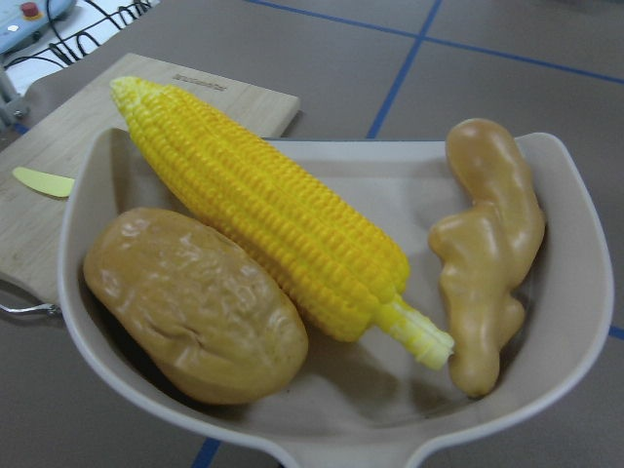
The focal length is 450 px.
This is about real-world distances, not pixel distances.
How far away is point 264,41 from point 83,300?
554 mm

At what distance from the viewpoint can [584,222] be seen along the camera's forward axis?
0.681ft

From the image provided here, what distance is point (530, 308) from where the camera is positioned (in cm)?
22.0

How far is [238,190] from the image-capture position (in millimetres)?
200

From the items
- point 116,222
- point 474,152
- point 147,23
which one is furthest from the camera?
point 147,23

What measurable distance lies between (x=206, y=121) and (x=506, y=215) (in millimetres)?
151

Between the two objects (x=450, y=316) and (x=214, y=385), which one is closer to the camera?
(x=214, y=385)

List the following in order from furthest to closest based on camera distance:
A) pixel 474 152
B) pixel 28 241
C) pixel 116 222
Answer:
pixel 28 241 > pixel 474 152 > pixel 116 222

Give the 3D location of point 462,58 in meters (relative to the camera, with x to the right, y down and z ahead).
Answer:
(0.206, -0.244, 0.621)

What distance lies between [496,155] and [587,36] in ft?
1.94

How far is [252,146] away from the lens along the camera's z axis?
21.5cm

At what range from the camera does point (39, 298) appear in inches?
14.08

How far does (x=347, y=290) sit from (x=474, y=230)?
73 mm

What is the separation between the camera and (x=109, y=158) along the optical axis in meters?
0.23

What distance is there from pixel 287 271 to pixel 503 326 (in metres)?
0.10

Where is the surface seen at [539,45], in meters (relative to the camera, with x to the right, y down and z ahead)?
(0.326, -0.275, 0.648)

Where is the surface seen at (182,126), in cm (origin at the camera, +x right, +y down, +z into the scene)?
(-6.1, -5.2, 21.2)

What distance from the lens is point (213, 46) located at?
629mm

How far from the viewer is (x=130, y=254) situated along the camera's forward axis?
0.562 feet

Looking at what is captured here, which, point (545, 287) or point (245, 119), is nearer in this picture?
point (545, 287)

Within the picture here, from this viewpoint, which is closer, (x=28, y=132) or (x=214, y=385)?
(x=214, y=385)

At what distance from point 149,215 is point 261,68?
0.47m

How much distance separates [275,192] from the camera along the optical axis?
197mm
